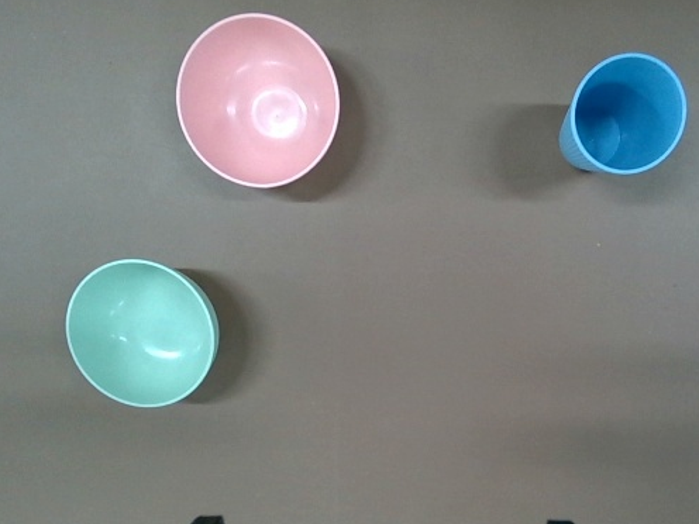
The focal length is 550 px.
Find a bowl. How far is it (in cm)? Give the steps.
Position in the image: (258, 102)
Edge pixels: (176, 100), (338, 100)
Size in the image = 338 - 176 = 162 px
Actual size: about 13.5 cm
Distance = focal length * actual size / size in the image = 550 * 13.5 / 162 = 45.8 cm
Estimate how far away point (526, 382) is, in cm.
54.0
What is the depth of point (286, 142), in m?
0.492
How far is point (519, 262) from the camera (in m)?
0.518
